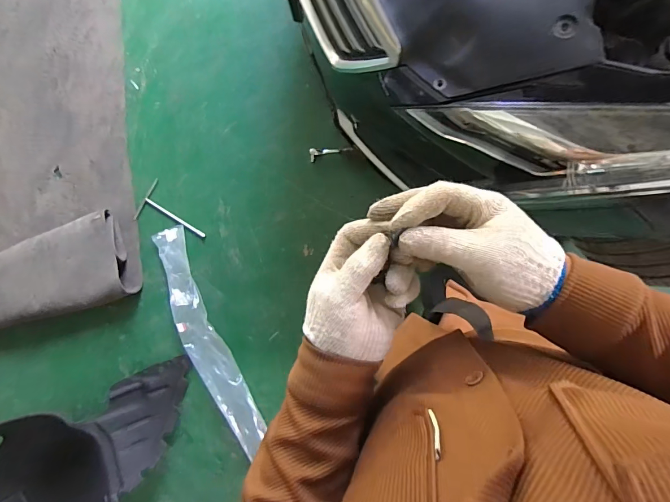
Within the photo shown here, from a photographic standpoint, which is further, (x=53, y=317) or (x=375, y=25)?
(x=53, y=317)

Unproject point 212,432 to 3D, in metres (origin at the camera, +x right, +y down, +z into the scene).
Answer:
(-0.505, 0.734, 1.526)

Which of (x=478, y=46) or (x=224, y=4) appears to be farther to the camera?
(x=224, y=4)

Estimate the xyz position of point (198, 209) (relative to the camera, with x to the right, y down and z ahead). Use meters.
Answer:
(-0.550, -0.165, 1.452)

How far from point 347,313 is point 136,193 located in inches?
56.66

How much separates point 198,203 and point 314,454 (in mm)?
1281

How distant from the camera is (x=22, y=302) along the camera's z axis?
4.683 ft

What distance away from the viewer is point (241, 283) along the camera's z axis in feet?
4.874

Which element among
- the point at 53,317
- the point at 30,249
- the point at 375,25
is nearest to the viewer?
the point at 375,25

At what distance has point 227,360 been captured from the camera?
1476mm

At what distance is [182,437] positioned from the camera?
4.869 ft

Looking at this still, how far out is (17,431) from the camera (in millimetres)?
1287

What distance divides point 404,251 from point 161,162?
4.651 ft

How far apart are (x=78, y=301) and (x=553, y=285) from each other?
1.707 m

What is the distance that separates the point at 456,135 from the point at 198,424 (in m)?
1.448

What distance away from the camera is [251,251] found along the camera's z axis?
147.8 centimetres

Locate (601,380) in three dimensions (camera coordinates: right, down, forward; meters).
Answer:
(0.197, 0.096, 0.302)

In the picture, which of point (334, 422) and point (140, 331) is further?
point (140, 331)

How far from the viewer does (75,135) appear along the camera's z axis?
1.475m

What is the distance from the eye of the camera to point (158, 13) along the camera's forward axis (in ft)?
4.622

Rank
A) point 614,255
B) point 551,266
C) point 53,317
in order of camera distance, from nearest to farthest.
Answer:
point 551,266 → point 614,255 → point 53,317

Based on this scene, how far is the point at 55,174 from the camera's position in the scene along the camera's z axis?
1481mm

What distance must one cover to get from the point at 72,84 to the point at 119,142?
0.321 metres
